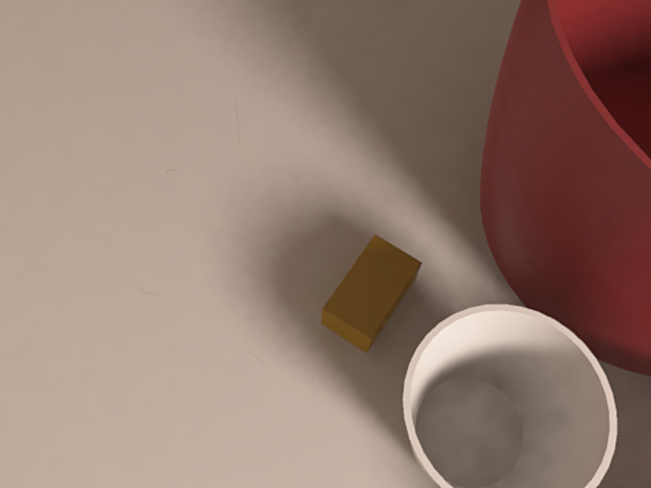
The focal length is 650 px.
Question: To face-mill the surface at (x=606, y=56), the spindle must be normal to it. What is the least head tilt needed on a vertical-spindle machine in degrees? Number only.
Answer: 79

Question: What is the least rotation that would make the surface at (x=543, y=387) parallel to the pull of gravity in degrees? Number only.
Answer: 10

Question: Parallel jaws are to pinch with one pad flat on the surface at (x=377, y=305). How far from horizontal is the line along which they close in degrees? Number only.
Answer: 90

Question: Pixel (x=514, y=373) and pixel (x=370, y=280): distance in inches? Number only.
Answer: 3

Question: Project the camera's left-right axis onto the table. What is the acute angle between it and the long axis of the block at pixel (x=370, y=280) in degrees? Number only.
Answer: 56

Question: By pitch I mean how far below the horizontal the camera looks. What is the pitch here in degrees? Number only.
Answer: 66

